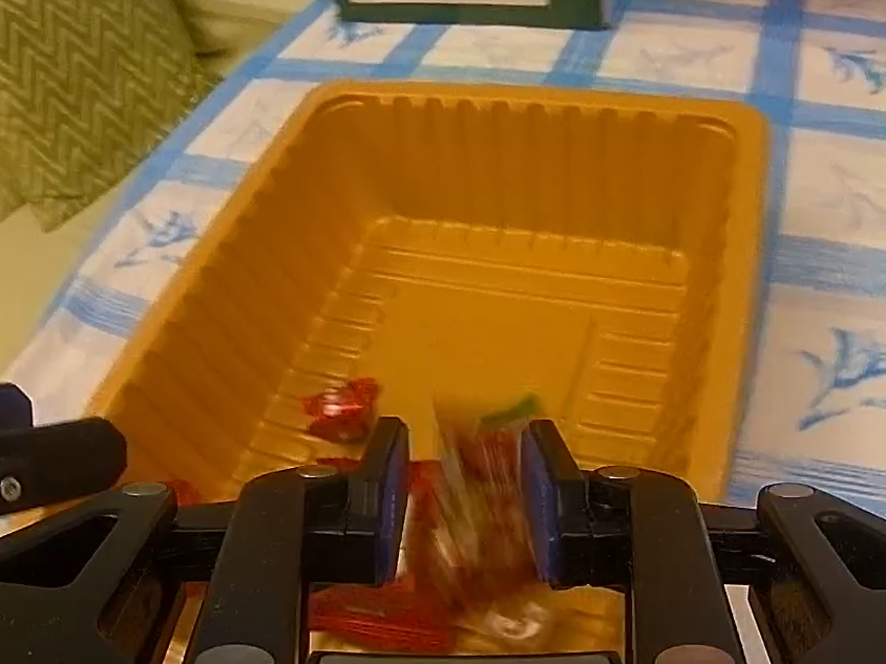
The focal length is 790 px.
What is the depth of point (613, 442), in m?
0.284
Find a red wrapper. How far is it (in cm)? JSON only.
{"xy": [345, 412], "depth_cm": 29.1}
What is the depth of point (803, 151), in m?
0.375
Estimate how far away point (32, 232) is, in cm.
105.7
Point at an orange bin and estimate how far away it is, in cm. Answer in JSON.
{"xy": [479, 247], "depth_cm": 37.0}
